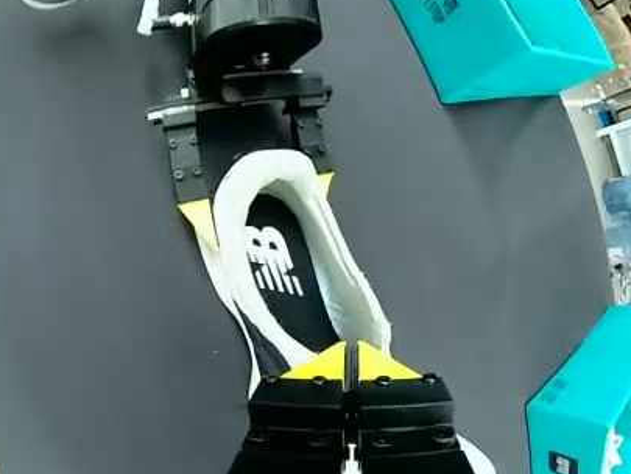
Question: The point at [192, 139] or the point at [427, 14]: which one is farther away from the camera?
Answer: the point at [427, 14]

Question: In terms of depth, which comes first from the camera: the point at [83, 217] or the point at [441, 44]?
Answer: the point at [83, 217]

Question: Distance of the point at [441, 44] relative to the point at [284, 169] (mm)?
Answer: 255 millimetres

